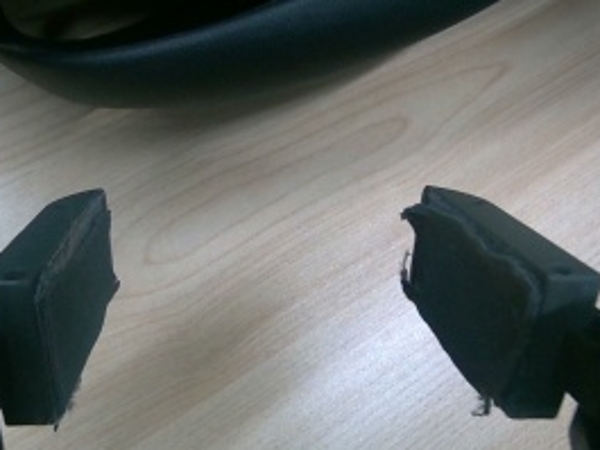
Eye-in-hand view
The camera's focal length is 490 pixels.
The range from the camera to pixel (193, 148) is 165 millimetres.
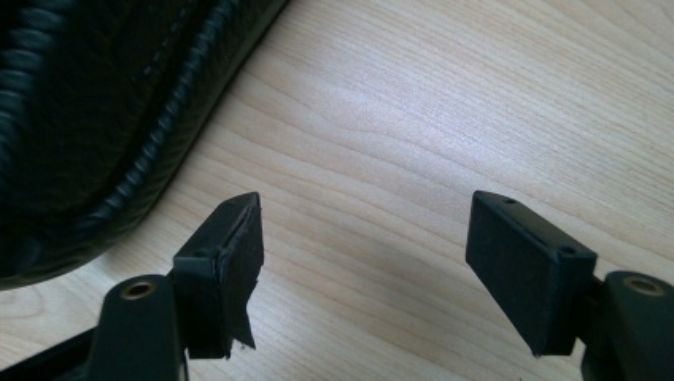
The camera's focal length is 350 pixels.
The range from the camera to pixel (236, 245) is 73 millimetres.
